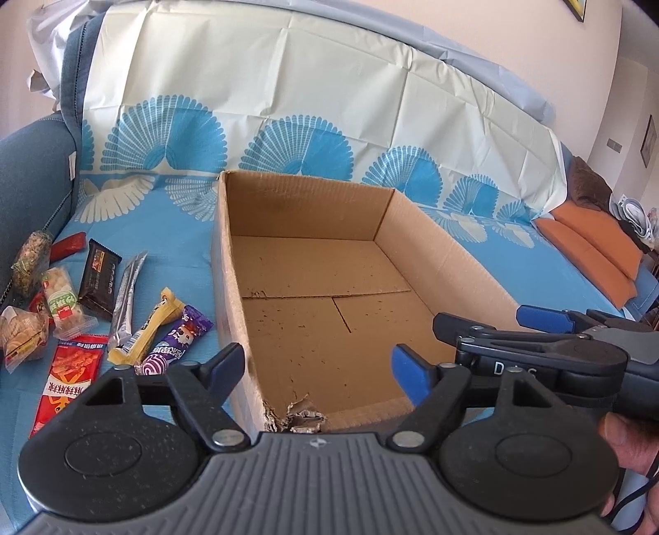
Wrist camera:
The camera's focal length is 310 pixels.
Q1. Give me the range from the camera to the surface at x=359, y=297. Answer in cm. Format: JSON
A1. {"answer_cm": 40.3}

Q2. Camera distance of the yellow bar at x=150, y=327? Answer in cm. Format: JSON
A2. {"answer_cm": 27.9}

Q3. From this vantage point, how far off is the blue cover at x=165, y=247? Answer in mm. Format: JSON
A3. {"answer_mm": 419}

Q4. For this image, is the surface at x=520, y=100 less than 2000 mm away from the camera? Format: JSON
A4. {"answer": true}

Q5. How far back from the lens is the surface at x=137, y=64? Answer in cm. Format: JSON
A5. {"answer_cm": 41.0}

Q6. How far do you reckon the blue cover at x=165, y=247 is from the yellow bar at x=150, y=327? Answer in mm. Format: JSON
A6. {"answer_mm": 179}

